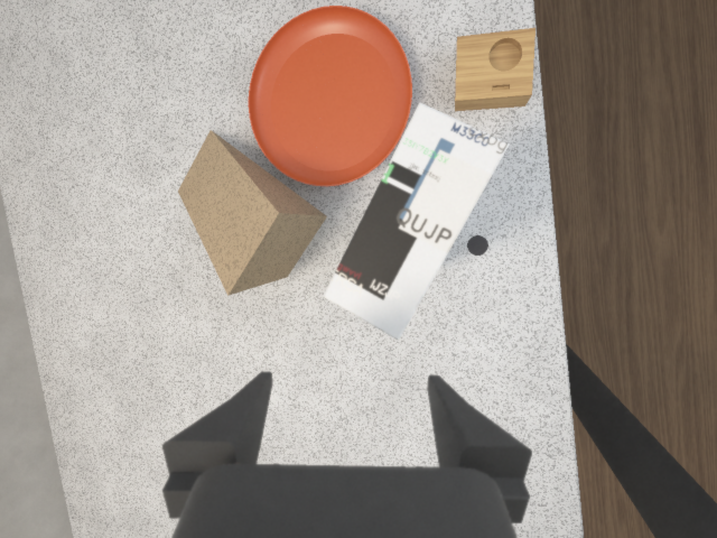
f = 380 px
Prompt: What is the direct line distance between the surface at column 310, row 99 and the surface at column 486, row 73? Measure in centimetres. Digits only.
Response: 18.6

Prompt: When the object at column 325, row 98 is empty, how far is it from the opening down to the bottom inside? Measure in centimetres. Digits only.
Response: 1.7

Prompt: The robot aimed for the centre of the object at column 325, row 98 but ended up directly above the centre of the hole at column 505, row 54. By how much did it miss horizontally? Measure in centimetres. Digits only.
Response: 17.6

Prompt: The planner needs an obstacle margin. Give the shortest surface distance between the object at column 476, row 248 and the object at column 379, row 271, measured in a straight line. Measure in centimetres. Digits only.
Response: 1.7

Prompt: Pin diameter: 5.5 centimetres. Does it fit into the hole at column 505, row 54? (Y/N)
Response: N

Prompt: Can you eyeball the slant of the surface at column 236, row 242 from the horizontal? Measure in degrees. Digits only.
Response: 34

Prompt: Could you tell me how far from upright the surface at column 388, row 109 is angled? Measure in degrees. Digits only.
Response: 90

